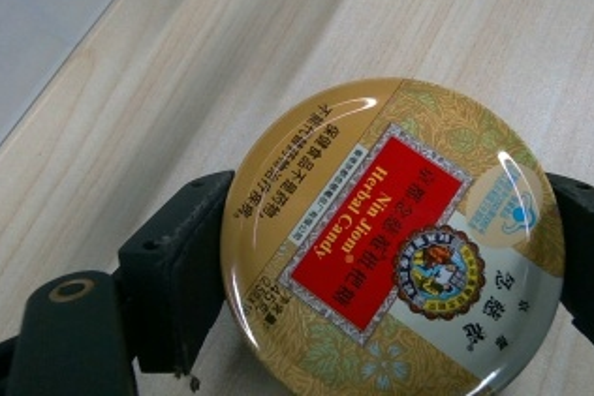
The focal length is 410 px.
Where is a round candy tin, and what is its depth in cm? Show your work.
Location: (393, 241)
Edges: (222, 236), (561, 236)
Apparent size = 561 - 222 = 339 px
Physical size: about 6.4 cm
Depth = focal length * physical size / apparent size = 410 * 6.4 / 339 = 7.7 cm
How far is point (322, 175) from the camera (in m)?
0.08
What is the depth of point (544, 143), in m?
0.12
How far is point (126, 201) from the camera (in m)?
0.11
